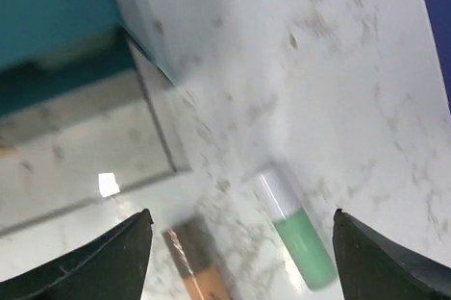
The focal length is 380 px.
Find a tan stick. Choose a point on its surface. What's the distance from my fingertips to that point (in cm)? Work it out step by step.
Where the fingertips would meet: at (240, 221), depth ≈ 14.9 cm
Tan stick: at (204, 284), depth ≈ 32.8 cm
Ahead = object depth − fingertip depth = 32.8 − 14.9 = 17.9 cm
Right of the fingertips ≈ -3.4 cm
Down from the fingertips ≈ 8.0 cm
Total distance = √(ahead² + right² + down²) = √(17.9² + (-3.4)² + 8.0²) = 19.9 cm
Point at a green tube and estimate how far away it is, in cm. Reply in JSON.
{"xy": [297, 231], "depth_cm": 32.9}
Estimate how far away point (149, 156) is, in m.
0.357
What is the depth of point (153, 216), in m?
0.358
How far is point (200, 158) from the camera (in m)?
0.357
